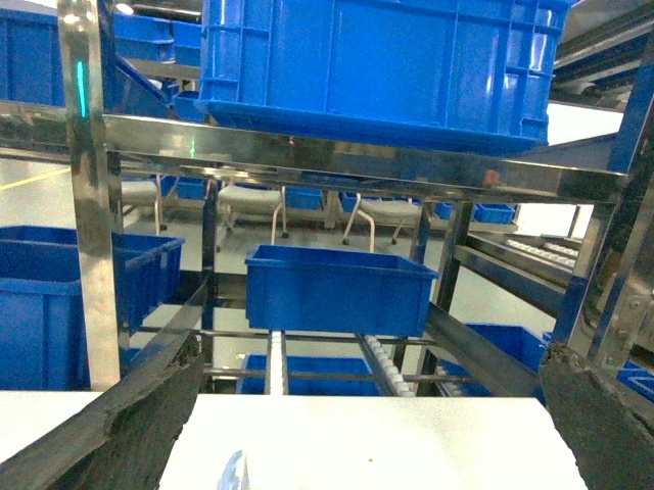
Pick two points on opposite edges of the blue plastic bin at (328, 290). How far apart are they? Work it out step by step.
Physical size ≈ 45.3 cm
Opposite edges: (247, 286), (429, 295)
Size in the image = √((429 - 247)² + (295 - 286)²) = 182 px
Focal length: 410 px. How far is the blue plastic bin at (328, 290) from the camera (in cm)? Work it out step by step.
Depth = focal length · physical size / size in the image = 410 · 45.3 / 182 = 102.0 cm
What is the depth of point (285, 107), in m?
0.441
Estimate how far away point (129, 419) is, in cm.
7.1
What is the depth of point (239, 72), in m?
0.427
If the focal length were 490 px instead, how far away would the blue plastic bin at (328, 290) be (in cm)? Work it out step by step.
Depth = focal length · physical size / size in the image = 490 · 45.3 / 182 = 122.0 cm
